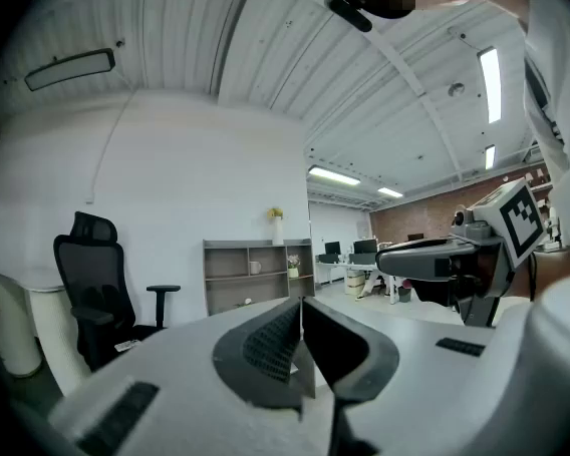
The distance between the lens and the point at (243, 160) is 1.33 m.
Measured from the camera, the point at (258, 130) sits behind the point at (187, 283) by 0.46 m.
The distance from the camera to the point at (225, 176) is 1.23 m.
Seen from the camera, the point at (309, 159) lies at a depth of 2.76 m.
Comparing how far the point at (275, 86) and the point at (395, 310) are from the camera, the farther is the point at (395, 310).
